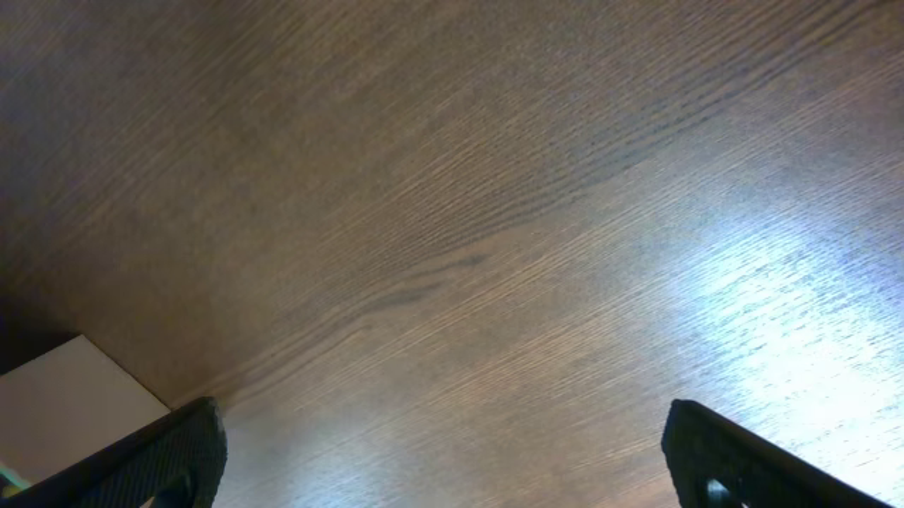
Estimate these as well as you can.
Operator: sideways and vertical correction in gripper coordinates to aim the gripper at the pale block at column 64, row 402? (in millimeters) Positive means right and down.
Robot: -270, 157
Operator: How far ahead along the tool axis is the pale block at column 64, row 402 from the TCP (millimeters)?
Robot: 171
